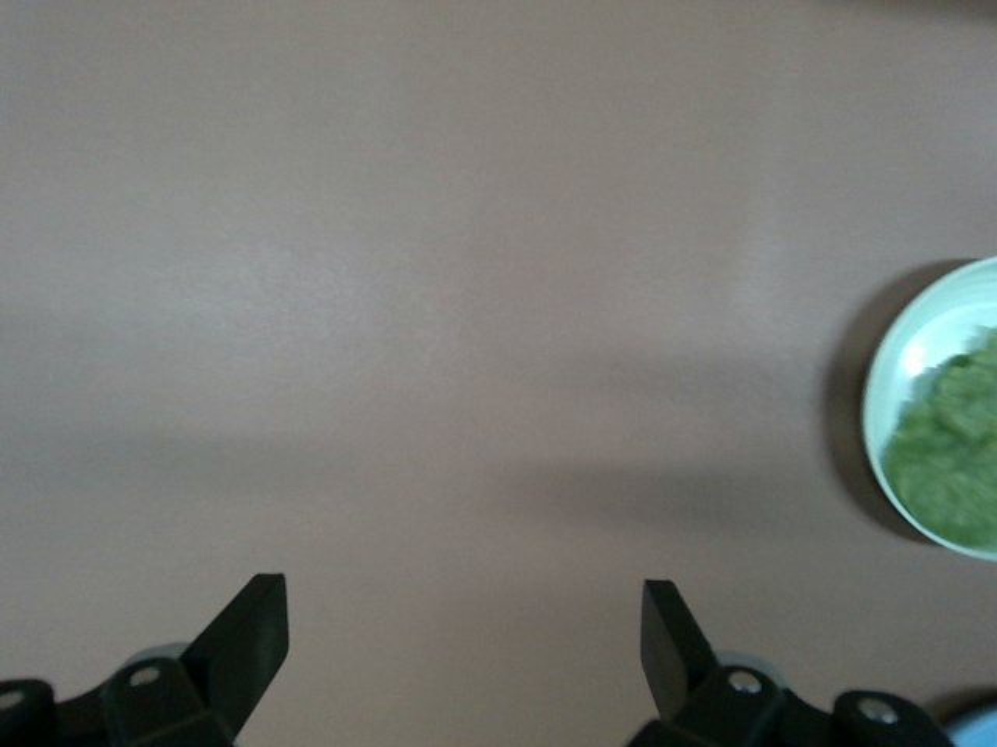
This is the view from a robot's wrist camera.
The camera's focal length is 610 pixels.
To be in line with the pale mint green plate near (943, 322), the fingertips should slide 29.9cm to the right.
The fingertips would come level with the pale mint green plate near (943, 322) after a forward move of 23.8cm.
